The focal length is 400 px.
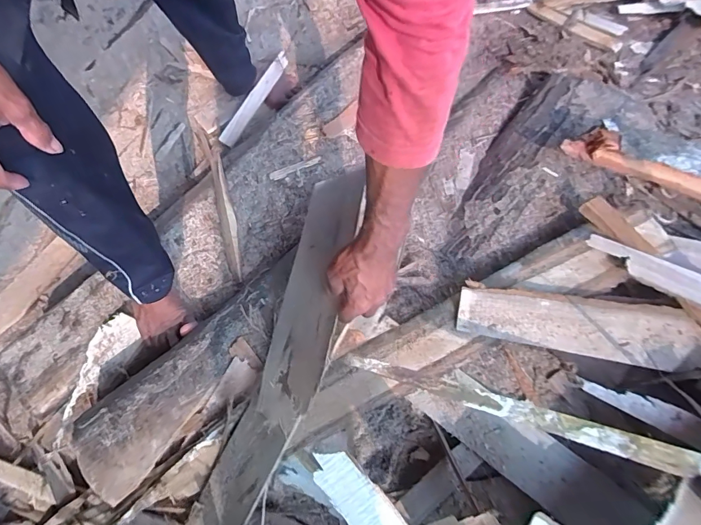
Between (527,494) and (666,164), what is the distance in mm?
500

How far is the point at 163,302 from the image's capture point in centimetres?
71.2

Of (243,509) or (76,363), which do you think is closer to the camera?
(243,509)

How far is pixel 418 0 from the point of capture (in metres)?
0.270

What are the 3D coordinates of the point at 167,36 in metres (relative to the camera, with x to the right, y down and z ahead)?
(-0.524, -0.644, 1.110)

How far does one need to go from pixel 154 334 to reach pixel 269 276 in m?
0.242

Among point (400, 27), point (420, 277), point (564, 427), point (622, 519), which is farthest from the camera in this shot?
point (420, 277)

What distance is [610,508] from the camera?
20.53 inches

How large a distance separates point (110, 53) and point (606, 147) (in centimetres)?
121.8

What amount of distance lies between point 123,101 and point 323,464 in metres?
1.100

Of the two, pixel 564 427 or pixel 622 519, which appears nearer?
pixel 564 427

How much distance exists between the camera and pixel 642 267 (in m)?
0.580

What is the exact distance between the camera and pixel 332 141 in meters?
0.862

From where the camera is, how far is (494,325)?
1.945 feet

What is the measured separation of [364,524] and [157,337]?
20.04 inches

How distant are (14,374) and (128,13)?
1006 mm

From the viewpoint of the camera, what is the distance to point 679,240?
0.625m

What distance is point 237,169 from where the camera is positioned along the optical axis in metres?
0.853

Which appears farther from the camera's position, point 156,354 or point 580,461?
point 156,354

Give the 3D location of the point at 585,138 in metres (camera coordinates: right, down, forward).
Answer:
(0.360, -0.192, 0.663)

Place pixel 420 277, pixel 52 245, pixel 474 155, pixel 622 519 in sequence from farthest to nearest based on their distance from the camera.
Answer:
pixel 52 245
pixel 474 155
pixel 420 277
pixel 622 519

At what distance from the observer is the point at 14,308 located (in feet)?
2.957

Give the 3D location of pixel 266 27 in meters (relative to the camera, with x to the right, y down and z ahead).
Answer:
(-0.252, -0.693, 1.172)
